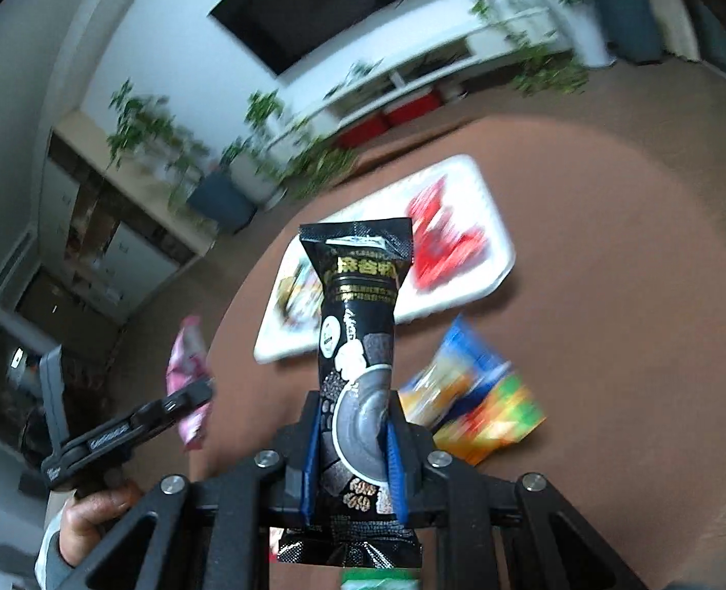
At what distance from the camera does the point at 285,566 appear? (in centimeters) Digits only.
17.9
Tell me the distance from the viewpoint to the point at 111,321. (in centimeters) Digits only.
384.3
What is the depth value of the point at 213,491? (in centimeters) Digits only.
6.0
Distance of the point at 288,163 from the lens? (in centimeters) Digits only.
213.3
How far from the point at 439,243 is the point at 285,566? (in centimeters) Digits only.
30.5
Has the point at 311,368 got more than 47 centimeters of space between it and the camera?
No.
